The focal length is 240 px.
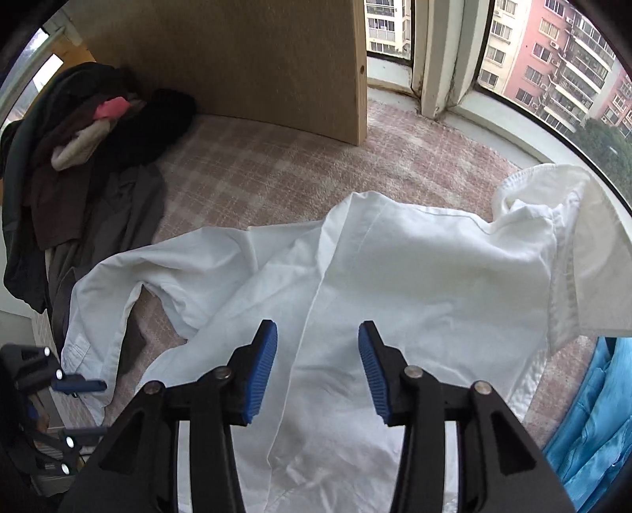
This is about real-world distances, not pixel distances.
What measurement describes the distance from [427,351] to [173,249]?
0.724 feet

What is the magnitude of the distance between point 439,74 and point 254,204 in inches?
8.73

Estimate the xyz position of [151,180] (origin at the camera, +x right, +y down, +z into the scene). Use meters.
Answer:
(-0.200, -0.102, 0.237)

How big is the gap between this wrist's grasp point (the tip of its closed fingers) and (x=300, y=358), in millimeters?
28

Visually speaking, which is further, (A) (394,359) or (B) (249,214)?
(B) (249,214)

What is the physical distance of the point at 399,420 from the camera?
6.6 cm

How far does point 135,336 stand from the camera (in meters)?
0.21

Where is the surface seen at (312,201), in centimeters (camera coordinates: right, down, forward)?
(-0.2, -5.7, 21.8)

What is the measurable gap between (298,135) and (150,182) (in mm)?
188

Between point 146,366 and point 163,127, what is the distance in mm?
305

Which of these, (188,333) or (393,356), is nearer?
(393,356)

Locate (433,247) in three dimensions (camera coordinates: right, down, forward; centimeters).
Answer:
(7.5, -1.0, 13.9)

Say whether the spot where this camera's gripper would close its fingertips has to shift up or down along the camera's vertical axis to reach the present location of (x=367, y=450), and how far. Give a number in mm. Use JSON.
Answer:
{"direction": "down", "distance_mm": 85}

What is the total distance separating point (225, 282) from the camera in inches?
7.60

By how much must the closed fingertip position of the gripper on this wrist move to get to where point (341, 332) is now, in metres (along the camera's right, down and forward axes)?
(0.015, 0.005, 0.014)

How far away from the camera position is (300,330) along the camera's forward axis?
14.3 cm

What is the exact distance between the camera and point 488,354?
0.397 feet

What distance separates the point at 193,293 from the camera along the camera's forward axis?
191 mm

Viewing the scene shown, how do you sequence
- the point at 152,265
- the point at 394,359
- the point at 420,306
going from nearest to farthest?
the point at 394,359 → the point at 420,306 → the point at 152,265

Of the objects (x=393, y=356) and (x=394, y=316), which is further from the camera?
(x=394, y=316)

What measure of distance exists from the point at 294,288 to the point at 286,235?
2.39 inches

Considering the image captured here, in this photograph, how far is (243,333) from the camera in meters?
0.14

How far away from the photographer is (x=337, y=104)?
0.590ft

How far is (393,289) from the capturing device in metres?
0.14

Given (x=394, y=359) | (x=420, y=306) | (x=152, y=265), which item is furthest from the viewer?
(x=152, y=265)

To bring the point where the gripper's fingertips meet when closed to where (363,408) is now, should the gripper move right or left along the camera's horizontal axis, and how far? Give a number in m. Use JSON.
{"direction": "right", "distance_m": 0.031}
